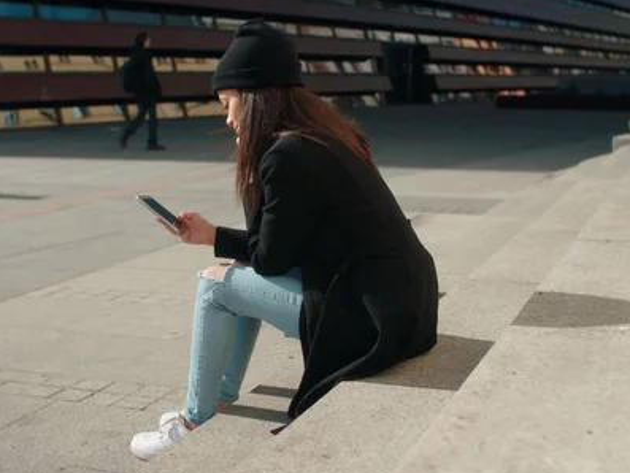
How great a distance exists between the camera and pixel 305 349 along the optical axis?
2.93 metres

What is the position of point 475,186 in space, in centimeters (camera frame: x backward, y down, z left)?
(-1019, -55, -175)

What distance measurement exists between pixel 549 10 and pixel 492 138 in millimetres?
42530

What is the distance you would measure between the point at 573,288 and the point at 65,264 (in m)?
3.64

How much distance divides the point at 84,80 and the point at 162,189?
15166 mm

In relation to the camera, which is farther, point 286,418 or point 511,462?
point 286,418

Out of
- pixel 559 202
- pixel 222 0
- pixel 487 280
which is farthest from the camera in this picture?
pixel 222 0

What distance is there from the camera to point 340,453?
7.68 ft

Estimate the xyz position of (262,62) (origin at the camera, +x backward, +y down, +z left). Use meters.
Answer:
(-2.79, -0.52, 0.16)

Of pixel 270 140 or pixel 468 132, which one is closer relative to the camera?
pixel 270 140

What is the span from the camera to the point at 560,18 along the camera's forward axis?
194ft

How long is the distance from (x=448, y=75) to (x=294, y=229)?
4139cm

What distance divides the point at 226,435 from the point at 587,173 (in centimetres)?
826

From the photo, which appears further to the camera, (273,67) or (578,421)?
(273,67)

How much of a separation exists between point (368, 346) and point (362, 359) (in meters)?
0.05

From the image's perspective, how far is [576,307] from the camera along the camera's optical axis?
11.4 ft

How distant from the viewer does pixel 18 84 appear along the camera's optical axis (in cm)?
2203

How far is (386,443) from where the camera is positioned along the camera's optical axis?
239 centimetres

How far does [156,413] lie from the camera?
11.4 ft

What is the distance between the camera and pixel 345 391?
2.76 m

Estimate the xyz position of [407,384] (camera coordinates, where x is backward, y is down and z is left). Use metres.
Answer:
(-2.83, 0.45, -0.28)

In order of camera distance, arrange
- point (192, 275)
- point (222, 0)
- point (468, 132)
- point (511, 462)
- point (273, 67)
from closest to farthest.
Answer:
point (511, 462) < point (273, 67) < point (192, 275) < point (468, 132) < point (222, 0)

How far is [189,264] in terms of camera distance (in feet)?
20.2
